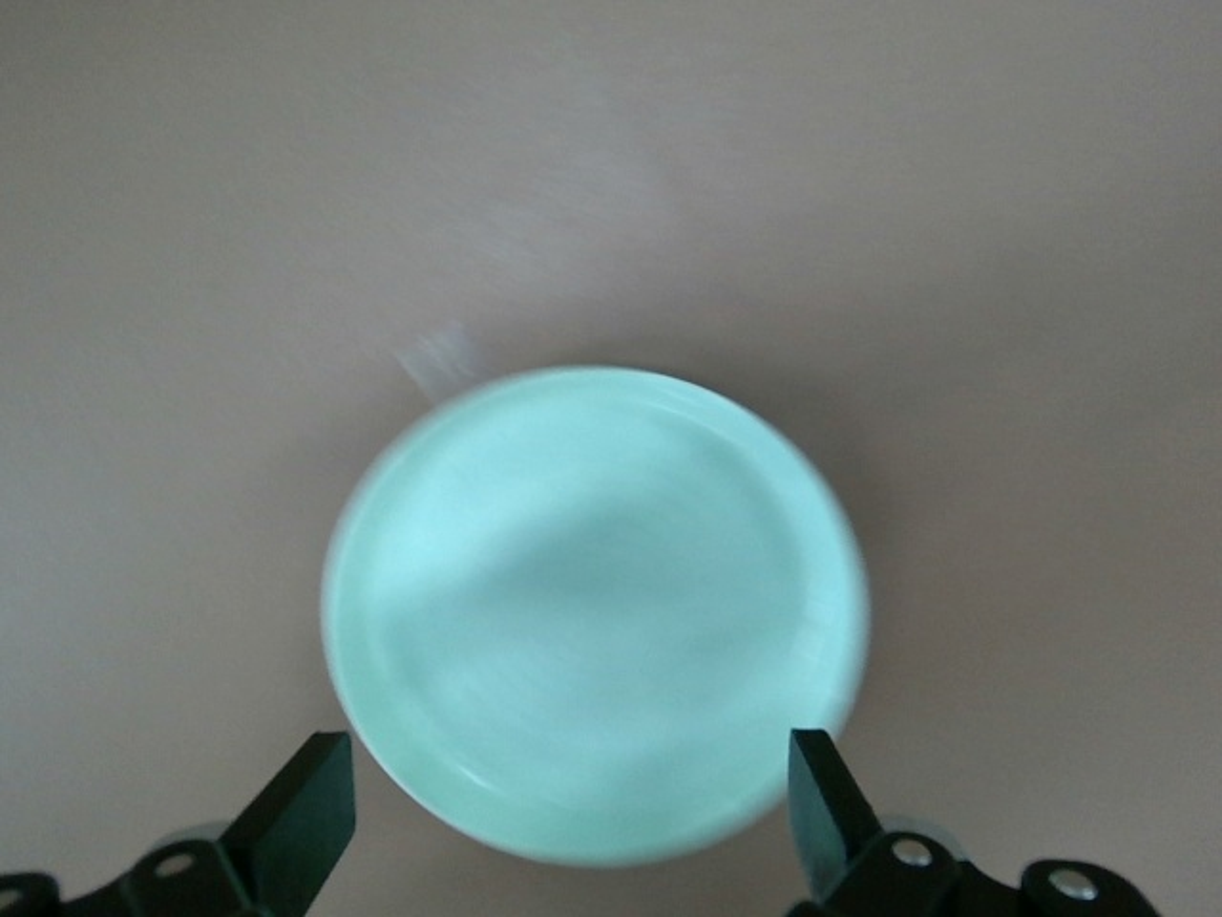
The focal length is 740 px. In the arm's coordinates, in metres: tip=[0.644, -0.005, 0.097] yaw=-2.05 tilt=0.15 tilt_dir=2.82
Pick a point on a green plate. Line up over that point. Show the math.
Green plate: pixel (594, 616)
Spot straight below the gripper: (581, 569)
Gap right in the image ≈ 0.005 m
Gap up in the image ≈ -0.019 m
Image right, in the arm's axes = (cos(yaw), sin(yaw)) = (cos(-2.05), sin(-2.05)) = (-0.461, -0.887)
Image up, in the arm's axes = (-sin(yaw), cos(yaw)) = (0.887, -0.461)
Move = gap right × image right + gap up × image up = 0.005 × (-0.461, -0.887) + (-0.019) × (0.887, -0.461) = (-0.019, 0.004) m
Target = tip + move = (0.644, -0.005) + (-0.019, 0.004) = (0.625, -0.001) m
Length of the move = √((-0.019)² + 0.004²) = 0.019 m
Already lined up (within 0.02 m)? 0.019 < 0.02, so yes
